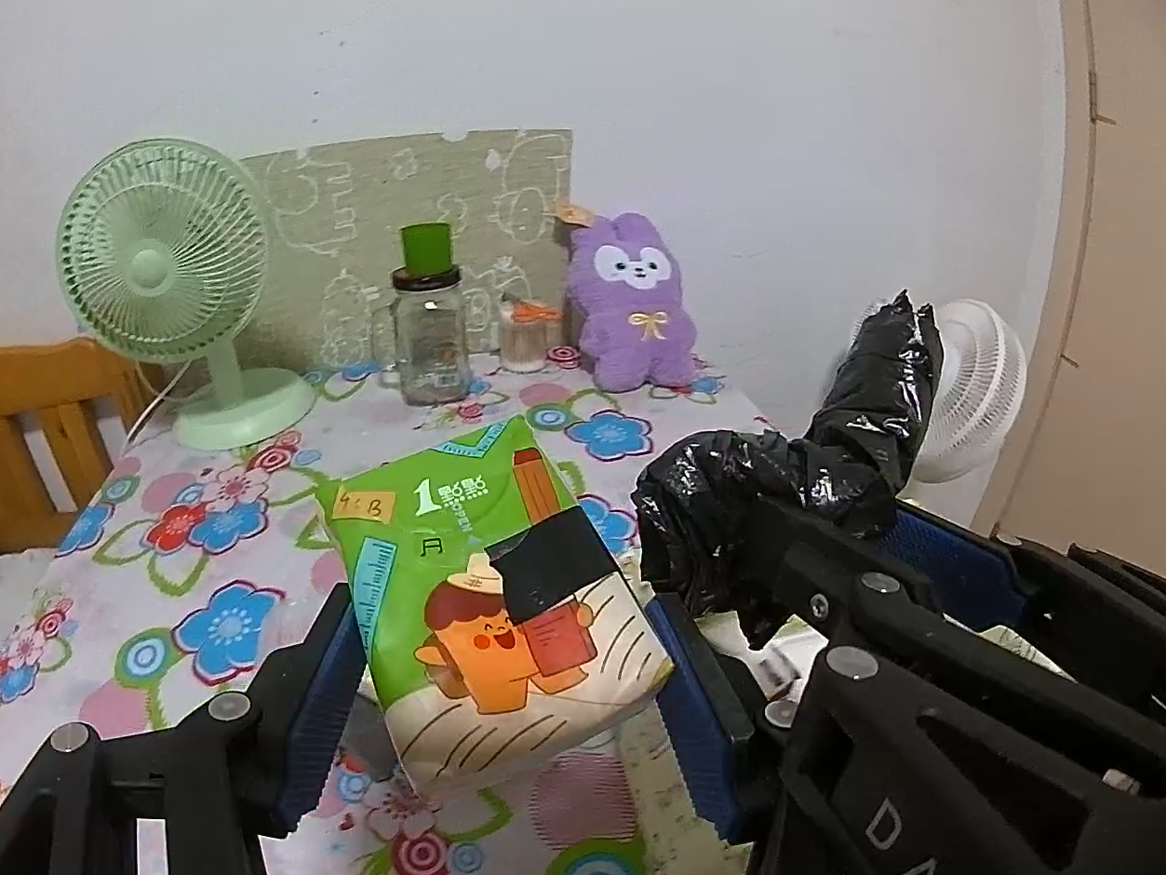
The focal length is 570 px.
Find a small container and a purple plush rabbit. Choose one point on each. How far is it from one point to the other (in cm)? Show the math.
Small container: pixel (432, 364), depth ≈ 57.7 cm
Purple plush rabbit: pixel (638, 334), depth ≈ 59.7 cm
Difference across the image ≈ 22.1 cm
Depth difference = 59.7 − 57.7 = 2.0 cm
Total distance = √(difference across the image² + depth difference²) = √(22.1² + 2.0²) = 22.2 cm
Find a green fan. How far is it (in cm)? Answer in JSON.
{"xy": [163, 250], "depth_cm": 39.9}
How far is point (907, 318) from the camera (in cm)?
11.3
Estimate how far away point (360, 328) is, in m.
0.698
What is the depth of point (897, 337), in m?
0.112
